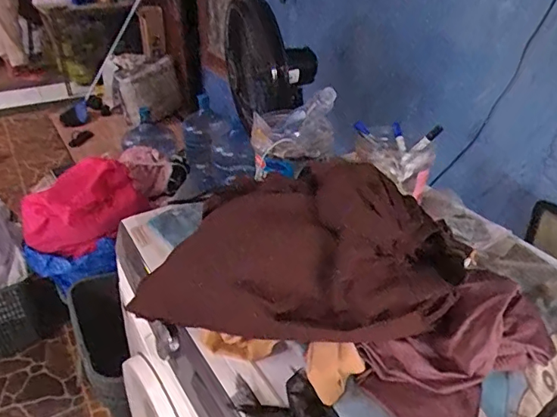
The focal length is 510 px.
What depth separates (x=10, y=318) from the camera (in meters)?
1.762

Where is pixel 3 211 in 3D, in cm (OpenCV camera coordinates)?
(-118.9, 1.1, 218.6)

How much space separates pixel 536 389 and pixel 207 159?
2086 mm

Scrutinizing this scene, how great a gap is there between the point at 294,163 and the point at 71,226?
3.555 feet

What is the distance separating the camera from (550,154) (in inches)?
46.97

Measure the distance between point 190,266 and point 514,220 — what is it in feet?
3.132

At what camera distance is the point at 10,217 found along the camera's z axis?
214.7 centimetres

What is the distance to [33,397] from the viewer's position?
174.5 centimetres

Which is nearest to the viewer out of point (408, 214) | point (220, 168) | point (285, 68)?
point (408, 214)

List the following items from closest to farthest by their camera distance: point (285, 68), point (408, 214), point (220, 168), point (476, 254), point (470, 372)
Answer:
point (470, 372), point (408, 214), point (476, 254), point (285, 68), point (220, 168)

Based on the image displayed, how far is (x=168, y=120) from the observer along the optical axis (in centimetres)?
284.1

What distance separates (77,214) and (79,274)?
0.645ft

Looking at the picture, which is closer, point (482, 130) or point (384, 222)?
point (384, 222)

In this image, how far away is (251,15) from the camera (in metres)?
1.438

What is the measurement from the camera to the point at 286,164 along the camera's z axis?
854 mm

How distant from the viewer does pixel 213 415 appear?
693 millimetres

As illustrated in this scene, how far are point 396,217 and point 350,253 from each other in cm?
9.9

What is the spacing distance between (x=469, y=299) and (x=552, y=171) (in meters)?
0.745

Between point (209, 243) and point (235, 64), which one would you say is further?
point (235, 64)

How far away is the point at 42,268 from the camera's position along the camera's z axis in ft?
5.539

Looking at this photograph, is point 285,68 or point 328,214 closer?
point 328,214

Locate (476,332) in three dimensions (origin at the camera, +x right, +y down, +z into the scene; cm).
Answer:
(23.4, 14.6, 59.9)

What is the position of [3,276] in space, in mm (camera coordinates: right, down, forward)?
(-918, 229, 1689)
